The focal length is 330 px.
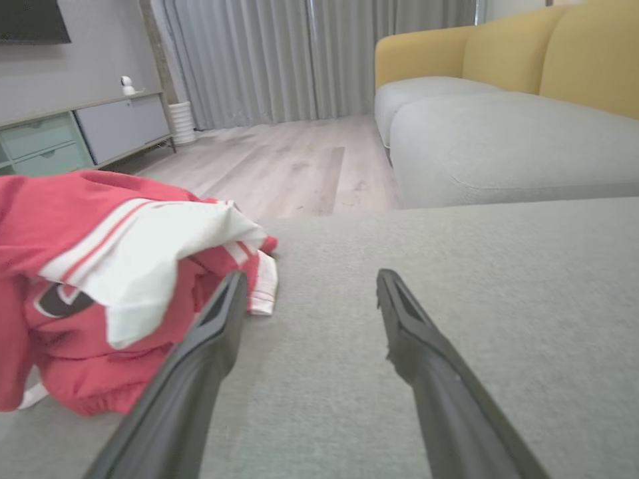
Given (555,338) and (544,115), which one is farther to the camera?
(544,115)

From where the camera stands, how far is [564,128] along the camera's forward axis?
0.720 metres

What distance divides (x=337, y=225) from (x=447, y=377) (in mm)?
332

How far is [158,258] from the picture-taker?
0.165 m

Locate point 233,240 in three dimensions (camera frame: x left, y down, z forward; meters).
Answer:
(0.061, 0.001, 0.232)

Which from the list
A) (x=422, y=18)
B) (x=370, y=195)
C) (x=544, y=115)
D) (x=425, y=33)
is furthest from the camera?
(x=422, y=18)

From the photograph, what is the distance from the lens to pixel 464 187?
58.8 centimetres

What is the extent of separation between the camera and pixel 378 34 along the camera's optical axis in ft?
10.429

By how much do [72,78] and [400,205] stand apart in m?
2.355

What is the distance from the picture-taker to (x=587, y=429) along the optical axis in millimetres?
152

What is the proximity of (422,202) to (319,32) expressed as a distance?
3139mm

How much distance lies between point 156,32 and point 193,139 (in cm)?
91.3

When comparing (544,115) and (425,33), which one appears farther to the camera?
(425,33)

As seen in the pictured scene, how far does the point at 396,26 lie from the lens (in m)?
3.143

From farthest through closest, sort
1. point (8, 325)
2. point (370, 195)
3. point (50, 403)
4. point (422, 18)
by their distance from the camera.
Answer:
point (422, 18)
point (370, 195)
point (50, 403)
point (8, 325)

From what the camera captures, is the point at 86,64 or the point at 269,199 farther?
the point at 86,64

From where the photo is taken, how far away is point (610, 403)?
0.528ft

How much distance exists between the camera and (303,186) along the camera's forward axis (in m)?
1.676

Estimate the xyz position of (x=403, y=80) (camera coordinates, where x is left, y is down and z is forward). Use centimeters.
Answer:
(-61.2, -115.2, 242.1)

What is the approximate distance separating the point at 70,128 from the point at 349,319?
217.6 centimetres

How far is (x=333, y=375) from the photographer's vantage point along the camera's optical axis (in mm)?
197

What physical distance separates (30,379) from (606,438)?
0.366 meters

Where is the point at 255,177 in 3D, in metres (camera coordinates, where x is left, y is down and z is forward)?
(0.365, -0.357, 1.892)
